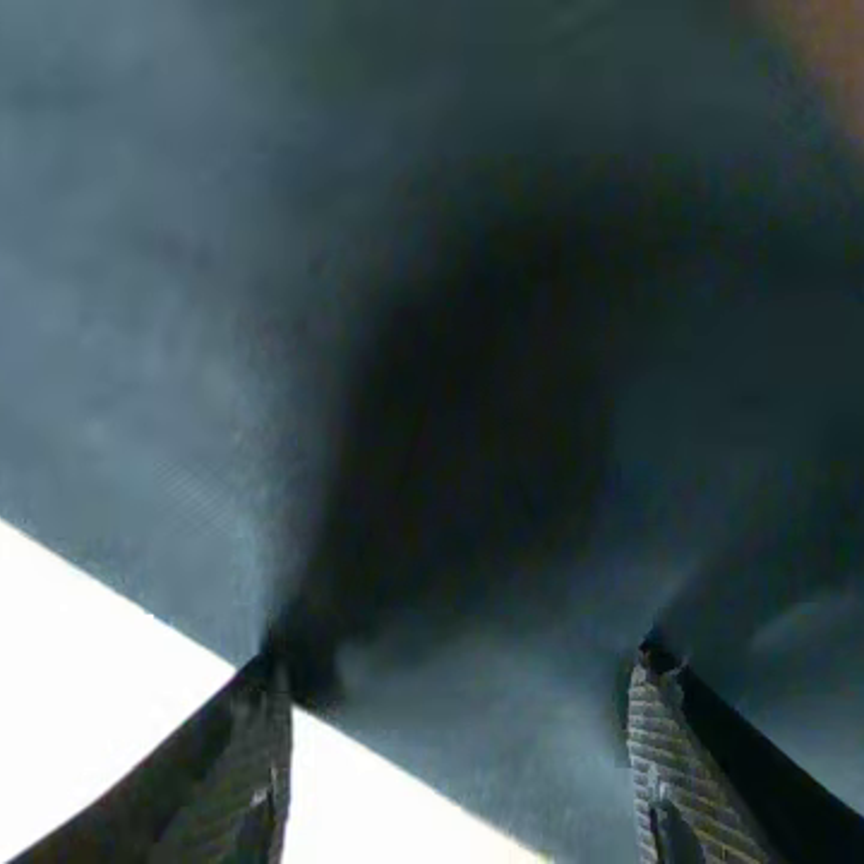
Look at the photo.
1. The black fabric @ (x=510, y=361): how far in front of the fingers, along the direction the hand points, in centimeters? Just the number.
0.9
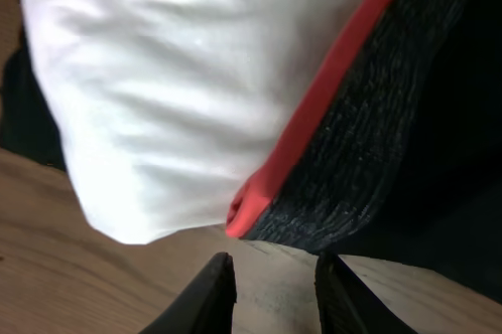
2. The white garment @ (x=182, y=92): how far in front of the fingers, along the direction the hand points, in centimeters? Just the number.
7.0
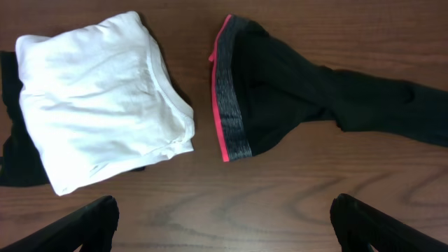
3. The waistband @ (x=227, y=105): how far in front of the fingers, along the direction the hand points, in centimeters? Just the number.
27.0
